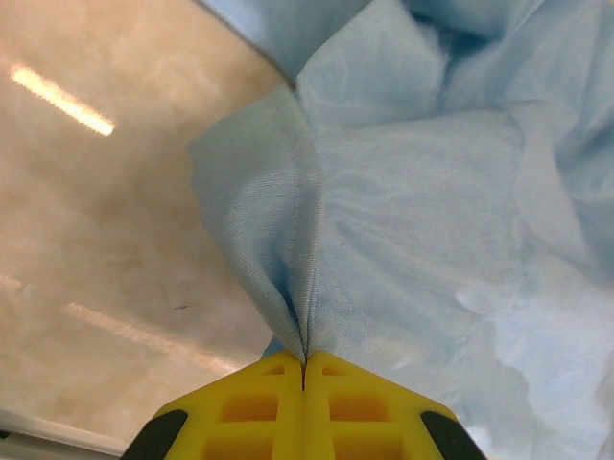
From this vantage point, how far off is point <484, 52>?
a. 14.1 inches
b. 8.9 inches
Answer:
b. 8.9 inches
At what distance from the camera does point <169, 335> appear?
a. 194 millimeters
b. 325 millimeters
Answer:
a. 194 millimeters
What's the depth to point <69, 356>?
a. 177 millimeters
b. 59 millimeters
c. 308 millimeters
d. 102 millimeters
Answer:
a. 177 millimeters
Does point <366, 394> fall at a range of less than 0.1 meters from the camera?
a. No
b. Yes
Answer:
b. Yes
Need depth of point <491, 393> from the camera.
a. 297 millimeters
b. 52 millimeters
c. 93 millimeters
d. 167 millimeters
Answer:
a. 297 millimeters
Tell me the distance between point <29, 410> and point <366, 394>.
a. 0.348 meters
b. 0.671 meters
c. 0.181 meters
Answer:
c. 0.181 meters
